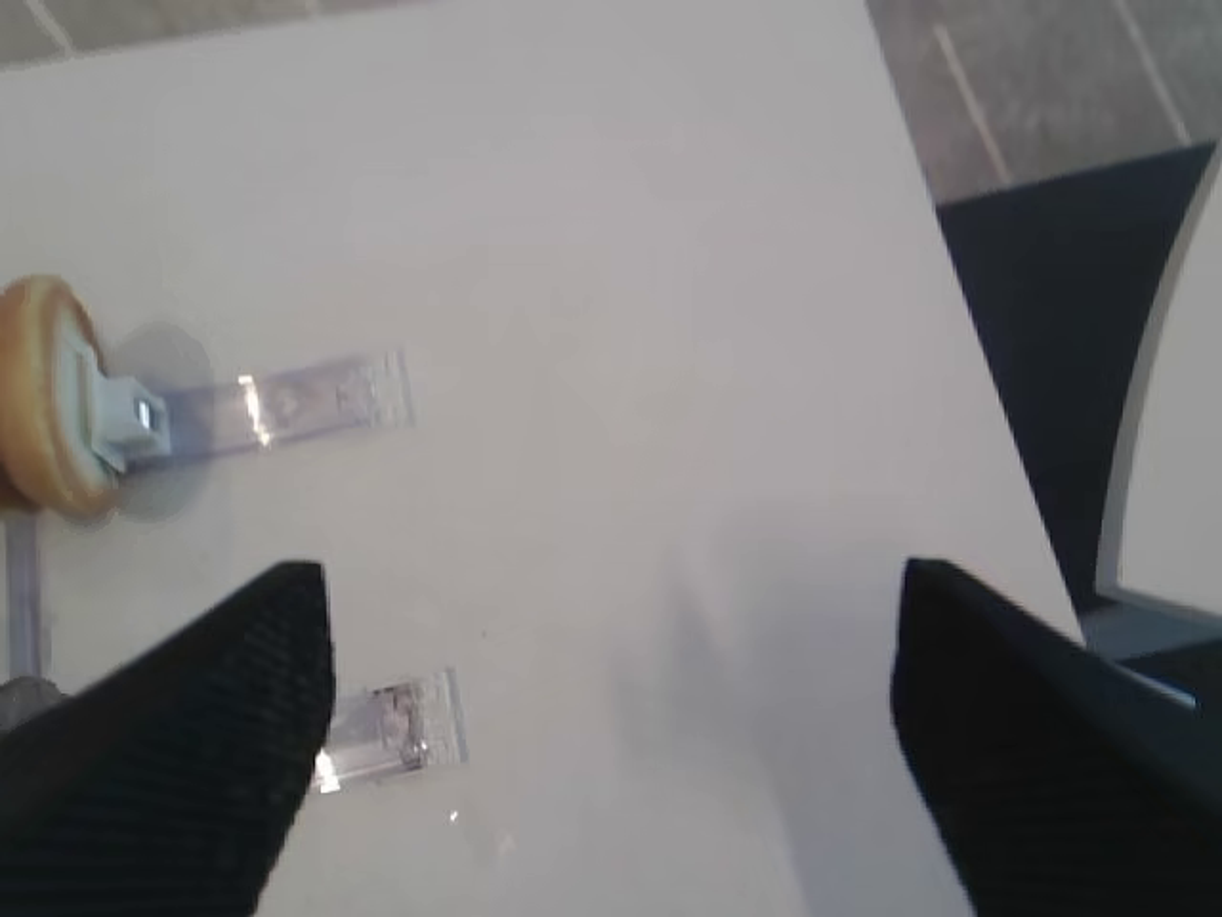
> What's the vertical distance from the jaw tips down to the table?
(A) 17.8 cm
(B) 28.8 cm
B
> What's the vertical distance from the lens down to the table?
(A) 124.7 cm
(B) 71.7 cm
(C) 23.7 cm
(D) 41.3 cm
D
